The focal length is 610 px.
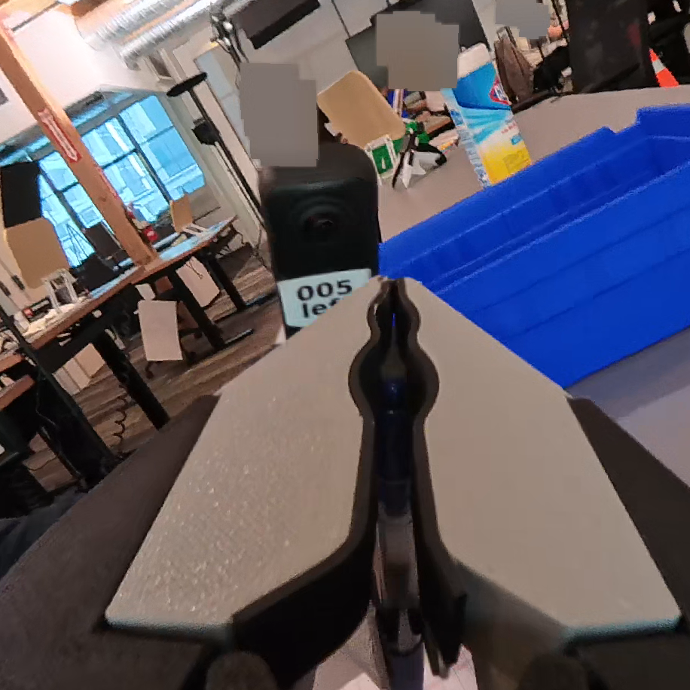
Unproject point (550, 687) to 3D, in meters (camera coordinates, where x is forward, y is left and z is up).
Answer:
(0.056, -0.020, -0.033)

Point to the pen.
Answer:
[388, 442]

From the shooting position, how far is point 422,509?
0.249 ft

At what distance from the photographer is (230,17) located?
161.2 cm

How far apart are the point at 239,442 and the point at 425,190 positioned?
1.355 meters

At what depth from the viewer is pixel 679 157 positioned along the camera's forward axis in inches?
18.40

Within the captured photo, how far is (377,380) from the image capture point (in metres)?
0.114

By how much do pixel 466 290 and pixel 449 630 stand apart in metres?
0.287

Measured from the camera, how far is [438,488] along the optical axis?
0.259ft

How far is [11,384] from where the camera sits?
2.112m

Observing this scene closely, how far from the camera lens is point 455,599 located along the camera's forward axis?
0.070 m

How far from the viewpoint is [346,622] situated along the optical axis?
76 mm

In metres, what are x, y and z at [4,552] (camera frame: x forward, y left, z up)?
(0.421, 0.219, -0.137)
